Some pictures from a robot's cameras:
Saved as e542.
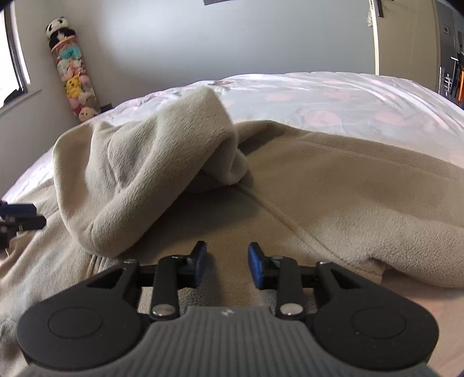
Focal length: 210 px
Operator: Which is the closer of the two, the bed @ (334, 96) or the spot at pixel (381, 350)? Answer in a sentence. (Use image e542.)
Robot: Of the spot at pixel (381, 350) and the bed @ (334, 96), the one nearer the lens is the spot at pixel (381, 350).
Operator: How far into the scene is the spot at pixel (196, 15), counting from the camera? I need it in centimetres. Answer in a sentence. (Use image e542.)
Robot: From the look of it, the spot at pixel (196, 15) is 116.8 cm from the camera.
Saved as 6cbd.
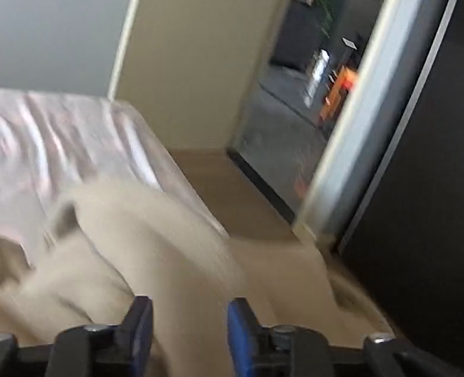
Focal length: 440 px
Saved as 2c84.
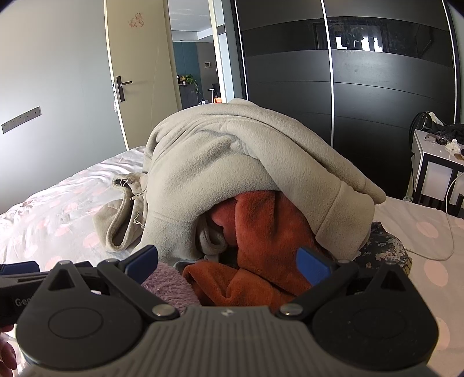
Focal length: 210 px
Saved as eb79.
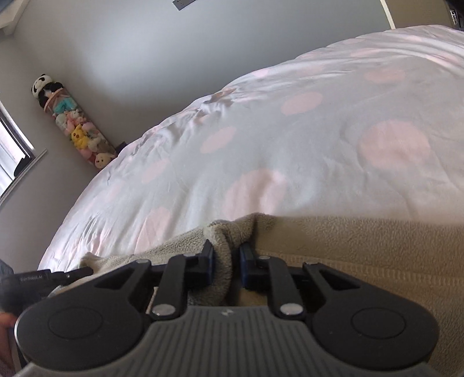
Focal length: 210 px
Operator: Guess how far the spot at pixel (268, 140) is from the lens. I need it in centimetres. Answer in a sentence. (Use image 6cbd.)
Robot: The range from the camera to the spot at pixel (268, 140) is 301.1 cm.
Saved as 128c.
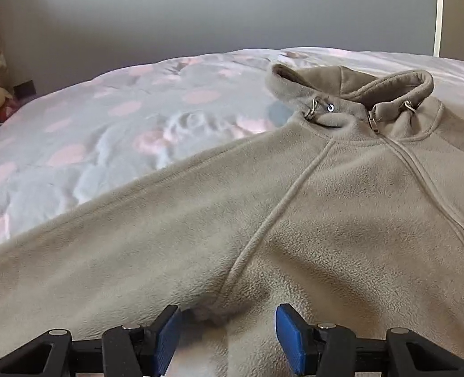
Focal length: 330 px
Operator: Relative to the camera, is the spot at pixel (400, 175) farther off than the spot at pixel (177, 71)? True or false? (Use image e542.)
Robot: false
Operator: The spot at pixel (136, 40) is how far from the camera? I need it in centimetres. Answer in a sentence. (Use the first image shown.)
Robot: The spot at pixel (136, 40) sits 130.7 cm from the camera.
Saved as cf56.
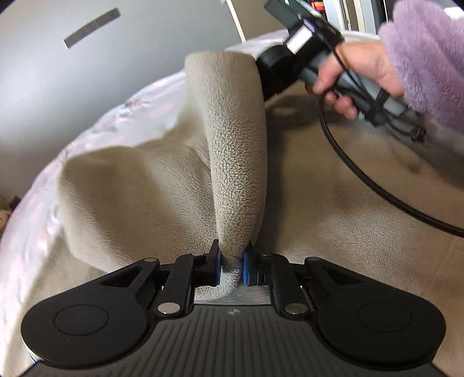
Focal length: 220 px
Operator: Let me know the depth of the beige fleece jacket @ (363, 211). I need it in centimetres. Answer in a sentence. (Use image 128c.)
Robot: Along the camera's viewing axis, the beige fleece jacket @ (363, 211) is 29.4 cm out.
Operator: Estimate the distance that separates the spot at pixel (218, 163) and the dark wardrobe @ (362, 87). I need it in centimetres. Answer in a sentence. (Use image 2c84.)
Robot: The distance of the spot at pixel (218, 163) from the dark wardrobe @ (362, 87) is about 130.5 cm.
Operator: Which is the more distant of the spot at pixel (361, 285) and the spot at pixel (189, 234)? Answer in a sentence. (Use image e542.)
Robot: Of the two, the spot at pixel (361, 285) and the spot at pixel (189, 234), the farther is the spot at pixel (189, 234).
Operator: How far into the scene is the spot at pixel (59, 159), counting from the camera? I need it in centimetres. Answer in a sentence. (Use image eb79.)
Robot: Along the camera's viewing axis, the spot at pixel (59, 159) is 143.7 cm out.
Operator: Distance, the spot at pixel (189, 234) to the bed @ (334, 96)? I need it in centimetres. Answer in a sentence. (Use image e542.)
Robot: The distance from the spot at pixel (189, 234) to the bed @ (334, 96) is 48.0 cm.
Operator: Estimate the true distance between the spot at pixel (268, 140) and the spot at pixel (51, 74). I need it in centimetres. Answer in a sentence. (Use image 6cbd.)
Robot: The direct distance between the spot at pixel (268, 140) and the spot at pixel (51, 74) works out to 157.6 cm.
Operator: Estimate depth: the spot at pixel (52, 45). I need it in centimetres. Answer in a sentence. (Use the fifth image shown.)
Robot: The depth of the spot at pixel (52, 45) is 150.8 cm.
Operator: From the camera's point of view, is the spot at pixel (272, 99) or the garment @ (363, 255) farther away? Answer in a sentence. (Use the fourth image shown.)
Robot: Checking the garment @ (363, 255) against the spot at pixel (272, 99), the farther from the camera turns out to be the spot at pixel (272, 99).
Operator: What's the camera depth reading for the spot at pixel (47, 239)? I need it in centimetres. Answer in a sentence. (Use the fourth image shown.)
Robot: The camera's distance to the spot at pixel (47, 239) comes out to 119.5 cm.
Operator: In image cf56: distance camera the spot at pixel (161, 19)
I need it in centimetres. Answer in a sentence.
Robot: In camera coordinates, the spot at pixel (161, 19) has a depth of 109.2 cm.
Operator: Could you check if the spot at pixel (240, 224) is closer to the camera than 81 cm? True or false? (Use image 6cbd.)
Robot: false
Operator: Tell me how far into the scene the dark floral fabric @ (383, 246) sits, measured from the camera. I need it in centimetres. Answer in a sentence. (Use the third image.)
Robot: Measured from the camera, the dark floral fabric @ (383, 246) is 45.5 cm away.
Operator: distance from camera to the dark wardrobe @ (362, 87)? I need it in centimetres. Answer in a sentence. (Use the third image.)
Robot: The camera's distance to the dark wardrobe @ (362, 87) comes out to 113.5 cm.
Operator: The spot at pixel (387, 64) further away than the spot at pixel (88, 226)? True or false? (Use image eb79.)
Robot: false
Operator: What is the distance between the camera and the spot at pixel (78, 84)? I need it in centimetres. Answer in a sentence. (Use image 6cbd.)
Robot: The spot at pixel (78, 84) has a depth from the camera of 194.6 cm.
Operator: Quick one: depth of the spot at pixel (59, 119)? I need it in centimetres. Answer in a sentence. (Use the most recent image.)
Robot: Looking through the camera, the spot at pixel (59, 119) is about 108.6 cm away.
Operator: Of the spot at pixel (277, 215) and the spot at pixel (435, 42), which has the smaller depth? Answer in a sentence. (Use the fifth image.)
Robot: From the camera's viewpoint, the closer of the spot at pixel (277, 215) and the spot at pixel (435, 42) is the spot at pixel (277, 215).
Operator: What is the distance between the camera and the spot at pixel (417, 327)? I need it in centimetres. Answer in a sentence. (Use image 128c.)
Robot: The camera is separated from the spot at pixel (417, 327) by 20.6 cm.
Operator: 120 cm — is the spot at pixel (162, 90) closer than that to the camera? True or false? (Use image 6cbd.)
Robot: false
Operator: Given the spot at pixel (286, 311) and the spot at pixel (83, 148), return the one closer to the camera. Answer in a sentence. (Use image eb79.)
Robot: Of the spot at pixel (286, 311) and the spot at pixel (83, 148), the camera is closer to the spot at pixel (286, 311).
